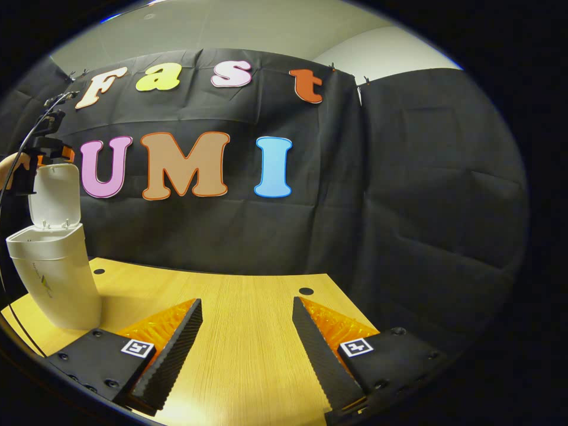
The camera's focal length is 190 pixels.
> Report the depth value at the spot at 404,282. Roughly is fine. Say it as you would aloud.
seventy-four centimetres
> Quick one: depth of the spot at 110,269? Roughly is fine. Say it as you would aloud.
fifty-four centimetres
> Given the spot at 334,307 and the spot at 390,297, return the one farther from the camera.
the spot at 390,297
